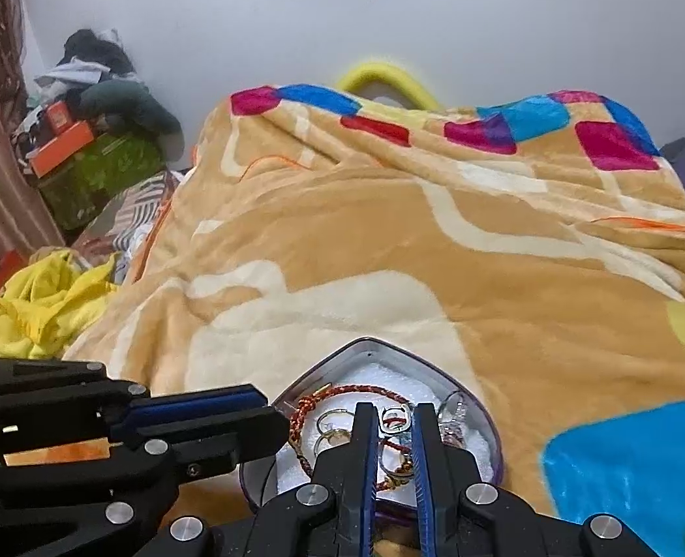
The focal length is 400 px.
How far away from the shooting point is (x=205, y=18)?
1247 millimetres

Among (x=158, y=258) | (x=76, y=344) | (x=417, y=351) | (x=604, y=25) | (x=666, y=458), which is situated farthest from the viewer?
(x=604, y=25)

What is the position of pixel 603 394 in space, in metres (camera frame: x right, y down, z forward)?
(0.123, 0.053, 0.156)

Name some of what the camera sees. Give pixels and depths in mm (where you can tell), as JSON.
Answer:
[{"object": "tan blanket", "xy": [466, 252], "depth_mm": 252}, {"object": "red braided cord bracelet", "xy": [348, 392]}]

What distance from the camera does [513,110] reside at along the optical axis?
57.8 centimetres

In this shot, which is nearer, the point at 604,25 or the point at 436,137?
the point at 436,137

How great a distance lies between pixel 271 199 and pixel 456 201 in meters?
0.155

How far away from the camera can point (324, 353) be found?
23.1cm

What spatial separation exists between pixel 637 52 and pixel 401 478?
1402 millimetres

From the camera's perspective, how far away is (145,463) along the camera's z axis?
0.090 metres

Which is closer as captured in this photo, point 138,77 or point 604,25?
point 604,25

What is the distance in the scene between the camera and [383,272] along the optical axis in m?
0.255

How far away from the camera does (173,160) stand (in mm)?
1735

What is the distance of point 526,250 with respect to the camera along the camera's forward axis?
249 millimetres

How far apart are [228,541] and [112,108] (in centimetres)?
175.0

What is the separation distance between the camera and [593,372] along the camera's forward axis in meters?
0.167

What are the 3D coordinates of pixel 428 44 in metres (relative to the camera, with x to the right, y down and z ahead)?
(0.253, -0.765, 1.126)

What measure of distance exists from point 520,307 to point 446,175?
30.3 centimetres
